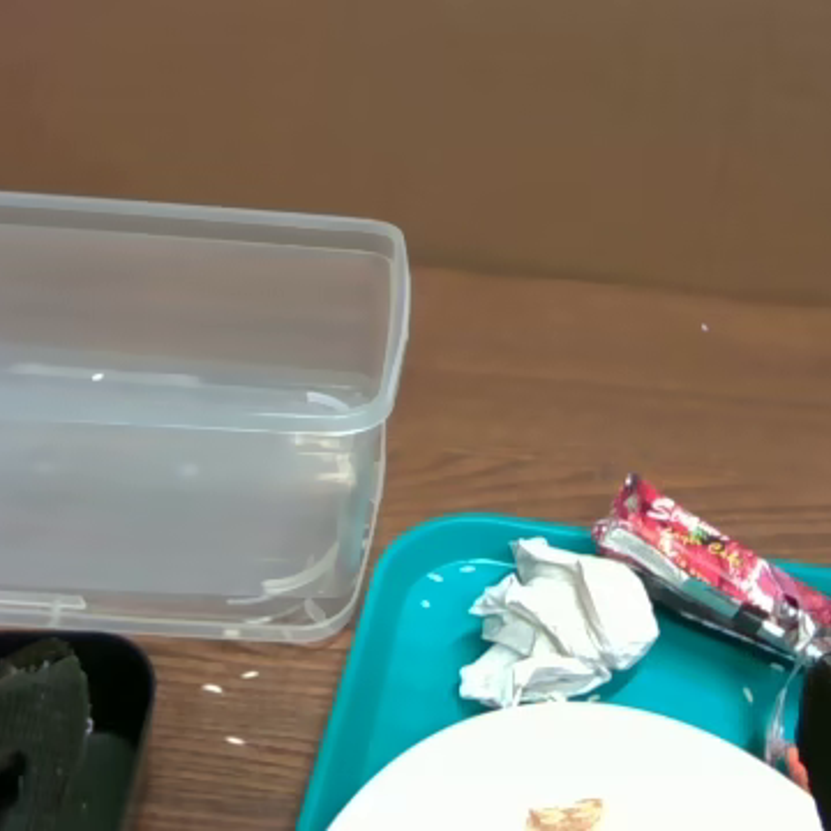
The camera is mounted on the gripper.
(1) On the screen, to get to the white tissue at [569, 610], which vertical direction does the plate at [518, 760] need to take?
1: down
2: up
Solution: 2
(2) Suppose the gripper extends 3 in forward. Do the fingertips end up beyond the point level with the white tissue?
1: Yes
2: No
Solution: 2
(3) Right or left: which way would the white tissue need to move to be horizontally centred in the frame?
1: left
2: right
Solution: 1
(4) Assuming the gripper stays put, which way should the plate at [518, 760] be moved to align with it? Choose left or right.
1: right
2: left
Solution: 2
